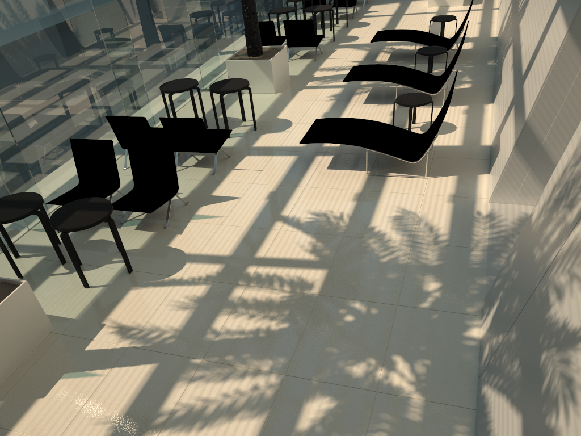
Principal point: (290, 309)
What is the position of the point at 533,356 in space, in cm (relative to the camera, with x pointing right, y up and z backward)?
(151, -29, -308)

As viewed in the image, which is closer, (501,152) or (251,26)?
(501,152)

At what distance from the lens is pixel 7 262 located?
6.29 m

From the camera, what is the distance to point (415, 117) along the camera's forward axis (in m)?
8.24

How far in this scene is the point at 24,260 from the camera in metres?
6.28

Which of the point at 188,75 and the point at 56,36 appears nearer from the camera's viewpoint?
the point at 56,36

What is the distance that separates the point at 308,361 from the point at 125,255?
2.62 meters

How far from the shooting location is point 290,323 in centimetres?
492

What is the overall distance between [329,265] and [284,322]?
1028 mm

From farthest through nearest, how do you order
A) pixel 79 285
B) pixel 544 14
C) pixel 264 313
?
pixel 544 14 > pixel 79 285 > pixel 264 313

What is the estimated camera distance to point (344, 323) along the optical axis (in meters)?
4.84

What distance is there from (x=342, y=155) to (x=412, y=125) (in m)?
1.55

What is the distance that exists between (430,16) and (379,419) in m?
13.7

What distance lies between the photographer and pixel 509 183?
5999 millimetres

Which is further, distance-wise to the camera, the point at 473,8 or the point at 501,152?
the point at 473,8

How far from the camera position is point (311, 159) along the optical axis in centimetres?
766

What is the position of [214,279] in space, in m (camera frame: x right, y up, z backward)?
(-0.86, 0.34, -5.59)

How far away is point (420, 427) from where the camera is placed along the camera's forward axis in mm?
3882

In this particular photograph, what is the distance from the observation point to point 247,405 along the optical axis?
13.8ft

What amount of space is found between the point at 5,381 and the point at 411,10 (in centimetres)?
1500

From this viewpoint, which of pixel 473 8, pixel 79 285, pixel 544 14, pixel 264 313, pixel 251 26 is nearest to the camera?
pixel 264 313

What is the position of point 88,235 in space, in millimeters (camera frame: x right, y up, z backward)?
(-2690, 997, -6598)

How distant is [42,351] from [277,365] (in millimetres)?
2412
